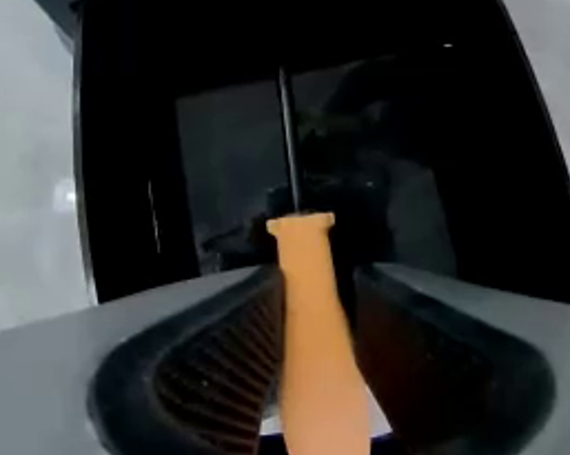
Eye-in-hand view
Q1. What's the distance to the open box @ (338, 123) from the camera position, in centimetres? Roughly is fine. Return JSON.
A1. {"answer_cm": 16}

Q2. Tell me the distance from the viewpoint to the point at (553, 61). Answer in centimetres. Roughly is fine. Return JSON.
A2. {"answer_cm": 15}

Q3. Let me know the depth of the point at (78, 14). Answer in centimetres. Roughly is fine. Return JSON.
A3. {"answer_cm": 8}

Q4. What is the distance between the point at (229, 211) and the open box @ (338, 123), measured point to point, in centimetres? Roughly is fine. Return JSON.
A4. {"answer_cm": 7}

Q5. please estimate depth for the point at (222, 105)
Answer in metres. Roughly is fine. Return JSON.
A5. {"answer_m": 0.16}

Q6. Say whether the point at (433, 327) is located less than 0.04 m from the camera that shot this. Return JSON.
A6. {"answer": false}

